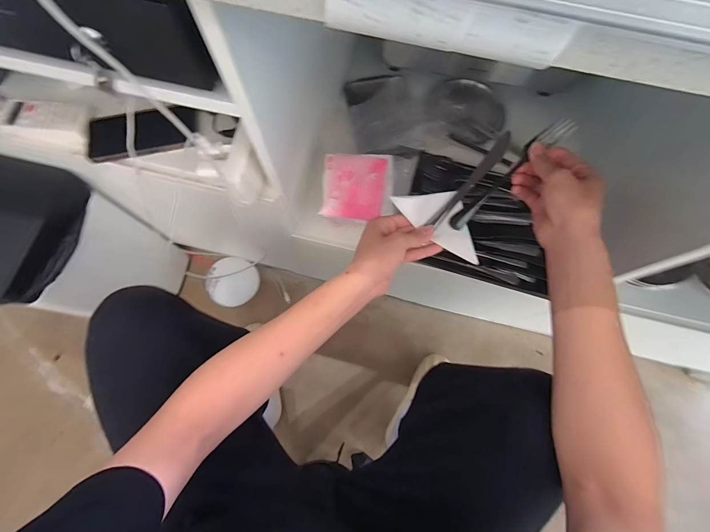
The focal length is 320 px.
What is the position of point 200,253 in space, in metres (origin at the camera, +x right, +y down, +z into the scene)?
(-0.451, -0.037, 0.932)

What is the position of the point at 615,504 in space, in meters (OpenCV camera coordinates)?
(0.219, 0.201, 0.269)

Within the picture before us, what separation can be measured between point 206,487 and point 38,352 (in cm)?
83.3

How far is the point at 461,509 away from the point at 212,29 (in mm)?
563

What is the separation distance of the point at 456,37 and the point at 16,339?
4.072 feet

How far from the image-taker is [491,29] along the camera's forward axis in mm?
170

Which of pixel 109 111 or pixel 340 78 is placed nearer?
pixel 109 111

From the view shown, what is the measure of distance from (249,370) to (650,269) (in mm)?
523

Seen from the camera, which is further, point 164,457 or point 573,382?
point 573,382

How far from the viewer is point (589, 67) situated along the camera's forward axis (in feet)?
0.59

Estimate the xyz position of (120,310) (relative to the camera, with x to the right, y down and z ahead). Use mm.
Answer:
(-302, 57, 412)

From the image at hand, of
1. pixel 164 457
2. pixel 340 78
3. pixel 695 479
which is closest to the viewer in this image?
pixel 164 457

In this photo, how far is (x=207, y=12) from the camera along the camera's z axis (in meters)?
0.24

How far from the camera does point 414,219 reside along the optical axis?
17.37 inches

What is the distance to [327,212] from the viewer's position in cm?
52.0

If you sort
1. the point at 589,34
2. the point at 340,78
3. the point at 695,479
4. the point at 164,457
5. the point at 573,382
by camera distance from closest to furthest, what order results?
the point at 589,34, the point at 164,457, the point at 573,382, the point at 340,78, the point at 695,479

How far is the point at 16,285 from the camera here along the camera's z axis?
0.50m

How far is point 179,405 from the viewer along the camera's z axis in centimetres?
32.7

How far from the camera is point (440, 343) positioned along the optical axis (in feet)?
2.94

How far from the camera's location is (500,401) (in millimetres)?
408

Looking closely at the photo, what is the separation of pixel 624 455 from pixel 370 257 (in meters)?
0.30

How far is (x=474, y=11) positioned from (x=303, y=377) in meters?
0.80

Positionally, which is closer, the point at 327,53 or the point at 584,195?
the point at 584,195
